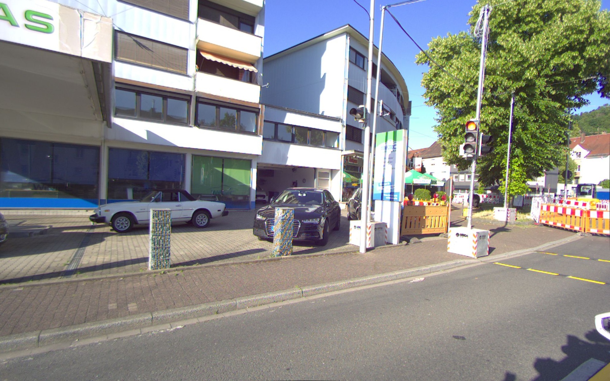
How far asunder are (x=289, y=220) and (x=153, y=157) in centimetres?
1103

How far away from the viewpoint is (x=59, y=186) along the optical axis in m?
13.5

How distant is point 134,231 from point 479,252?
9.43 meters

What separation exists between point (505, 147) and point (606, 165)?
7725cm

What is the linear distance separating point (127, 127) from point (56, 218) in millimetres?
4766

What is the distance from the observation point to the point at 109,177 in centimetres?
1450

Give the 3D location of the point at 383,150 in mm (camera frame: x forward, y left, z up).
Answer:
(8913, -2167, 1167)

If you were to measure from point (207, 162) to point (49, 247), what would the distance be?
1036 centimetres

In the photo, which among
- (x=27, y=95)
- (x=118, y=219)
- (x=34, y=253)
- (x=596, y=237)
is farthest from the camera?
(x=596, y=237)

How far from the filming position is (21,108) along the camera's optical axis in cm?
1210

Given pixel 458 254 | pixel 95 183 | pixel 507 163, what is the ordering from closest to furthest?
1. pixel 458 254
2. pixel 95 183
3. pixel 507 163

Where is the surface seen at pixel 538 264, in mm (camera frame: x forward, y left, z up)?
(6818, -5050, -1511)

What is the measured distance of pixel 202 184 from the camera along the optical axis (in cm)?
1682

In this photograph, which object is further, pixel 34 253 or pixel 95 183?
pixel 95 183

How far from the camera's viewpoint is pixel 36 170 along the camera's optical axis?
13197 millimetres

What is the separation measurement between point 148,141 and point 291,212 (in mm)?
10816

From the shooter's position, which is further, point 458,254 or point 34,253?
point 458,254

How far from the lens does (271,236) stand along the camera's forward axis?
6.58m

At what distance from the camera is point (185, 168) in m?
16.3

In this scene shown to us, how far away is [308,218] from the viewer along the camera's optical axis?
302 inches

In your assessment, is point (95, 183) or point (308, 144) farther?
point (308, 144)

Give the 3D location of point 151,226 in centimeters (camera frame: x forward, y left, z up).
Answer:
(533, 266, -55)

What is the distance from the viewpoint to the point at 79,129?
43.7ft
